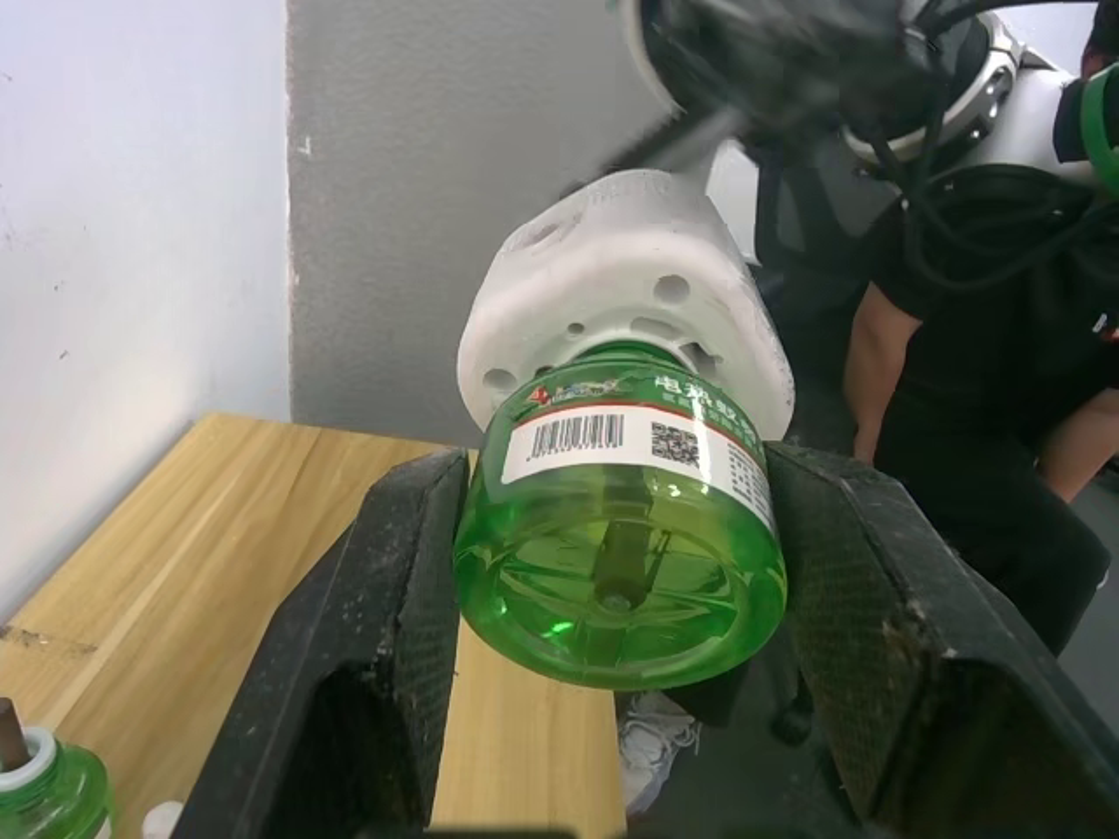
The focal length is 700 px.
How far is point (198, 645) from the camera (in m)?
0.358
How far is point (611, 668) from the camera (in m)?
0.096
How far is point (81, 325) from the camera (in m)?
0.365
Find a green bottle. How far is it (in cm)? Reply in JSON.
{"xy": [619, 567], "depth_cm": 8.4}
